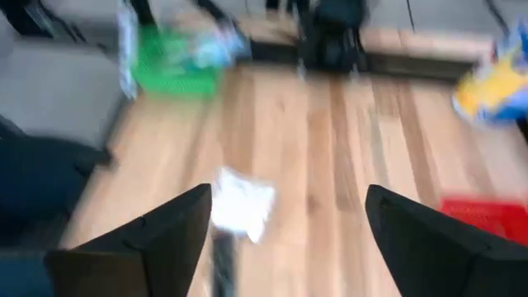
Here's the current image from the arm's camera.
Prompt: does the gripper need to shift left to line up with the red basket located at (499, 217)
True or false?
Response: False.

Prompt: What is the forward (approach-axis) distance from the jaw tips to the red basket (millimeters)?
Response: 223 millimeters.

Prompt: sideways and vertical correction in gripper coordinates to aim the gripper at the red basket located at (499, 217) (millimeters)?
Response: Right by 323 millimeters, then down by 166 millimeters.

